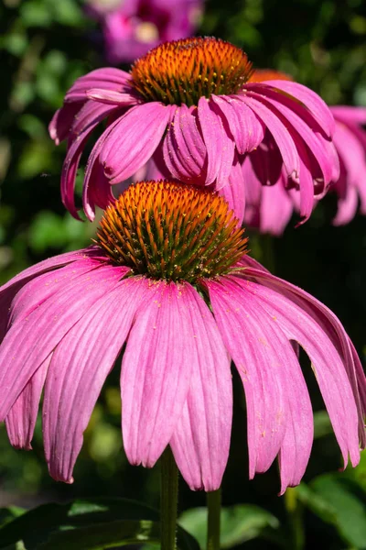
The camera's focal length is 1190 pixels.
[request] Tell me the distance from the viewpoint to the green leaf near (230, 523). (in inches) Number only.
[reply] 16.0
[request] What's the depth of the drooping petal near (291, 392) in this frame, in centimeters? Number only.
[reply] 25.9
